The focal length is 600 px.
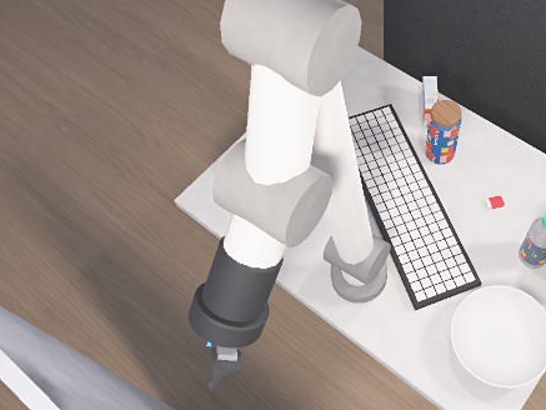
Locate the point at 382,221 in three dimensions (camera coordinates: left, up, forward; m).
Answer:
(-0.209, -0.032, 1.119)

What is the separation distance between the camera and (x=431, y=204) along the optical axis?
112.0 centimetres

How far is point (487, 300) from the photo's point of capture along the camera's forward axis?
1.007 metres

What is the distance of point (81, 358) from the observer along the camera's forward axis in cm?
126.3

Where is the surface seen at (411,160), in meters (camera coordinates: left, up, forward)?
(-0.276, 0.088, 1.169)

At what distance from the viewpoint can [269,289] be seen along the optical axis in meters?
0.619

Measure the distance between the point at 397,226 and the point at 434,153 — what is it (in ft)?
0.550

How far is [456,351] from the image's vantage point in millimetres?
956

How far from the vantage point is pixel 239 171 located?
558mm

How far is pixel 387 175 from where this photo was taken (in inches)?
45.73

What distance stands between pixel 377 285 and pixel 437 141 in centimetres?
29.7

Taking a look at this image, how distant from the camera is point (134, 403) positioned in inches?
49.71

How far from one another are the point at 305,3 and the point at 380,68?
90.0 centimetres

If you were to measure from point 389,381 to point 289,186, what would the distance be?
1438 millimetres

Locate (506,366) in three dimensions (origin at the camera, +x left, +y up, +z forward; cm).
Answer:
(-39.1, -27.2, 96.5)

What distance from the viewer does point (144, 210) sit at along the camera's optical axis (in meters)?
2.254
